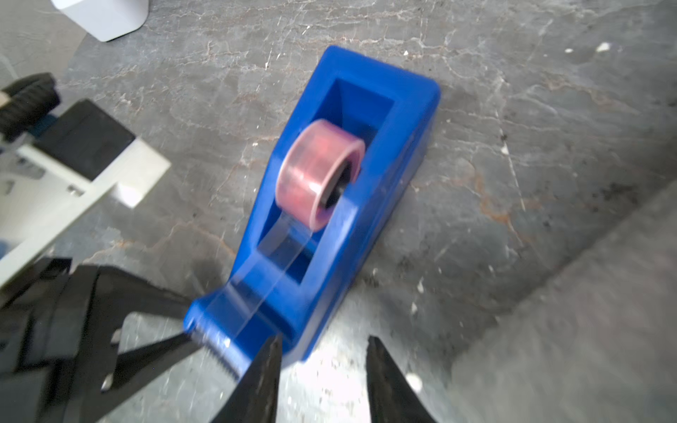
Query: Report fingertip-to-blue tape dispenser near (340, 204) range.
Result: About 5.4 cm.
